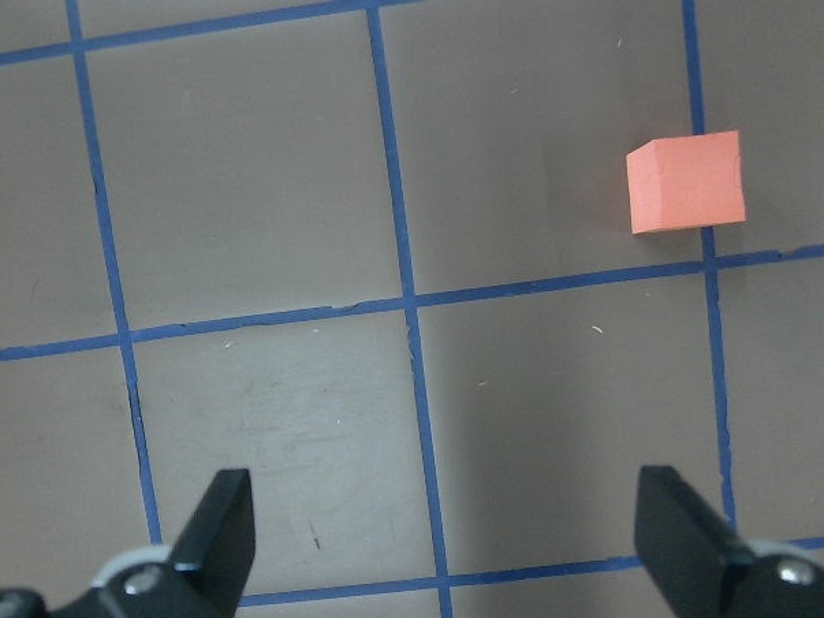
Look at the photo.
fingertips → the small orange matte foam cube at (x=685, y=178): 370 mm
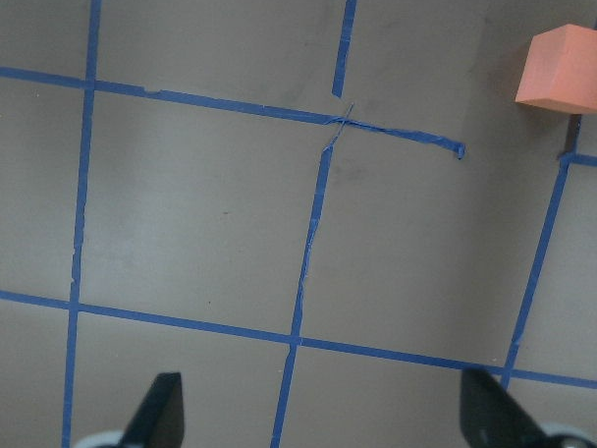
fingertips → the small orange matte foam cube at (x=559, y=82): 361 mm
